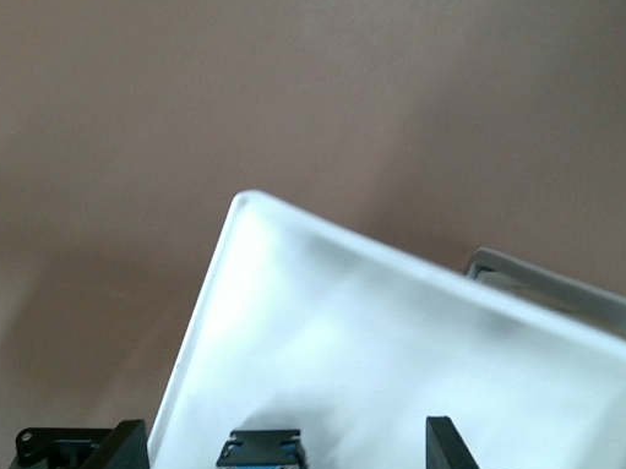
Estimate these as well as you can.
Q1. Does the camera see pixel x=288, y=290 at a greater distance than pixel x=463, y=270?
A1. No

Q2. How far is pixel x=49, y=192 from me, looking through this camera?
A2. Approximately 40.2 centimetres

Q3. the camera and pixel x=348, y=3 more than 30 centimetres apart?
A3. Yes

Q4. please estimate depth for pixel x=240, y=216
A4. Approximately 19.0 centimetres

Q5. Tell me how far into the scene pixel x=613, y=69 sits, measured from the camera.
A5. Approximately 38.1 centimetres

Q6. Please tell me the depth of pixel x=342, y=250 as seen from the camera.
A6. Approximately 19.2 centimetres

